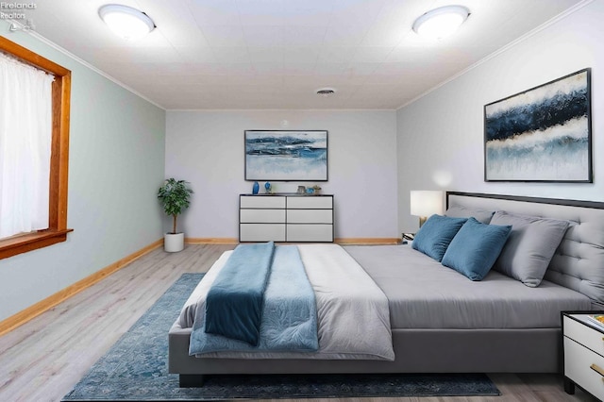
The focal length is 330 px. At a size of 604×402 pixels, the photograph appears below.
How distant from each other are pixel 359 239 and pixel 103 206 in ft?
13.6

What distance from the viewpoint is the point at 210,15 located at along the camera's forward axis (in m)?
2.60

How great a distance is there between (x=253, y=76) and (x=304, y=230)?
109 inches

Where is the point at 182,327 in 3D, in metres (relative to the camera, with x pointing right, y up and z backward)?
(-0.67, -0.72, -1.86)

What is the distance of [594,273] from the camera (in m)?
1.96

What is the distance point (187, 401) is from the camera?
5.73ft

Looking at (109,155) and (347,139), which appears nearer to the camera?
(109,155)

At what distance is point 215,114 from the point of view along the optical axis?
6.05 meters

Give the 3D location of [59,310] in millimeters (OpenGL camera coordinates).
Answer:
(-2196, -998, -2984)

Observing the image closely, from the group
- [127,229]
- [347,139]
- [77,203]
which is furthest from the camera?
[347,139]

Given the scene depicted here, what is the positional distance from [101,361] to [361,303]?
172cm

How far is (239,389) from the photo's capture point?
186 centimetres

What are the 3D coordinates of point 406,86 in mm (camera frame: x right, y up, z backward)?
(1437, 1580, -4531)

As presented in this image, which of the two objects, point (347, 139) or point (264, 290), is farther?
point (347, 139)

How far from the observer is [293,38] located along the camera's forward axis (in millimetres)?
2992

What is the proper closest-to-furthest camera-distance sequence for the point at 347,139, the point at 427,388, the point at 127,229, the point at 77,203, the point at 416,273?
the point at 427,388
the point at 416,273
the point at 77,203
the point at 127,229
the point at 347,139

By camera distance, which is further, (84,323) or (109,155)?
(109,155)

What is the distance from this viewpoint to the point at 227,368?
1839mm

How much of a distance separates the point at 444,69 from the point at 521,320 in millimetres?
2975

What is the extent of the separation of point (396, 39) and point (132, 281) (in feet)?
12.6

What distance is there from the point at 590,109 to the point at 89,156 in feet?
15.2

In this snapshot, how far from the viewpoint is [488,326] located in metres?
1.88

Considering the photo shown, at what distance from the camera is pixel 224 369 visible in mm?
1838
